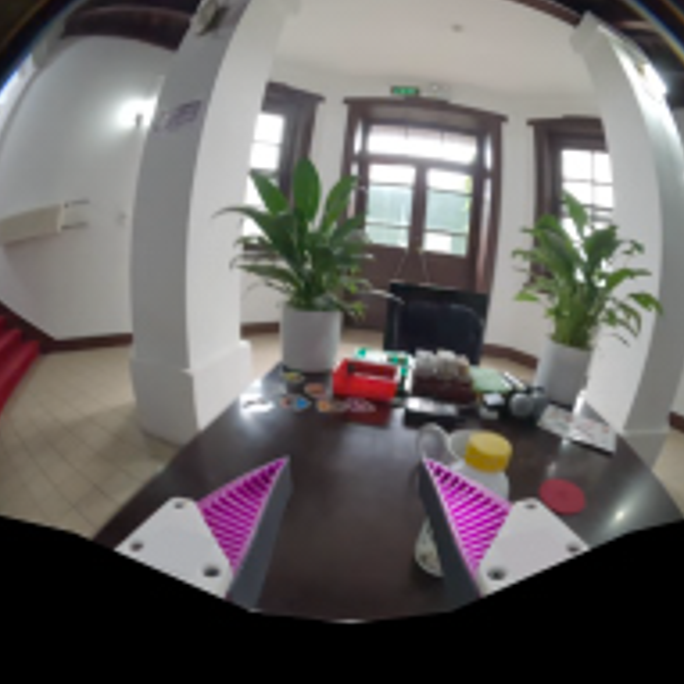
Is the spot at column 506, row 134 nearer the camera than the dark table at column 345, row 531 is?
No.
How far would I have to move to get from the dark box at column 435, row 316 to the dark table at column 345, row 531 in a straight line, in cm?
96.5
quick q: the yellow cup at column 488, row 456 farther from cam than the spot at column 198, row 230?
No.
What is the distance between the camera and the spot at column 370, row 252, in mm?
3662
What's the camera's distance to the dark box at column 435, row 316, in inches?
45.7
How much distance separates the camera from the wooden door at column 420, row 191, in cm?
332.9
